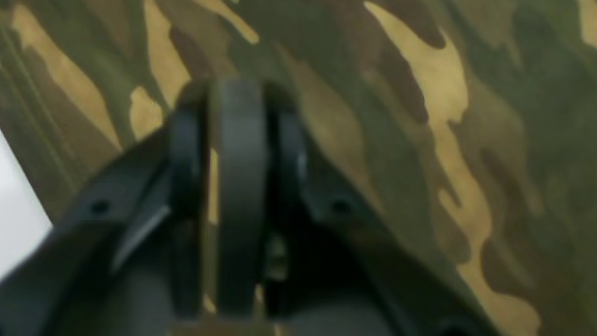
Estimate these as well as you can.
> If I'm looking through this camera, how far away is the point at (x=549, y=263)? [mm]
186 mm.
> the point at (x=109, y=331) or the point at (x=442, y=16) nearer to camera
The point at (x=109, y=331).
> For this image, determine the depth of the point at (x=139, y=113). [mm]
183 mm.
> Between the point at (x=442, y=16) and the point at (x=519, y=131), how far is it? [mm]
43 mm.
> What's the distance from my viewpoint to the point at (x=391, y=46)? [mm]
177 mm.
> Report the depth value at the point at (x=75, y=103). [mm]
181 mm.
> Say the depth of the point at (x=519, y=131). [mm]
181 mm.
